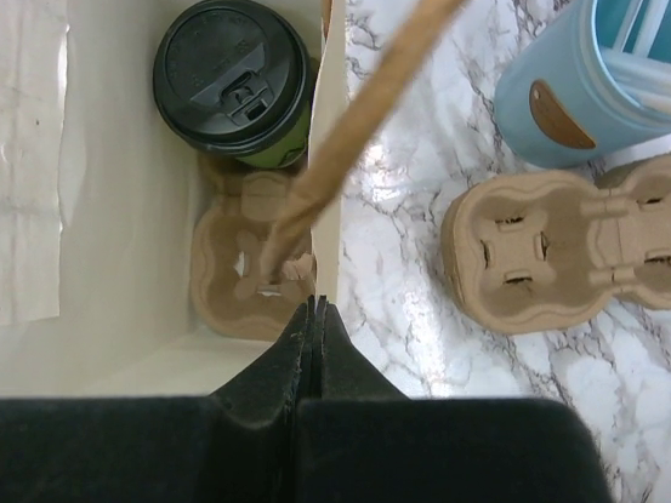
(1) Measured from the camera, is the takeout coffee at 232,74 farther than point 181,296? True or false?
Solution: False
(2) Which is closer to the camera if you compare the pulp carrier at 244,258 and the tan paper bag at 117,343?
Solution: The tan paper bag
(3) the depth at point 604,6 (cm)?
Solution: Approx. 28.0 cm
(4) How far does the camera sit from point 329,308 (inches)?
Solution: Approx. 5.2 in
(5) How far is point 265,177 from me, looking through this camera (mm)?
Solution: Approx. 352 mm
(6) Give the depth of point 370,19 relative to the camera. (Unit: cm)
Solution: Approx. 39.7 cm
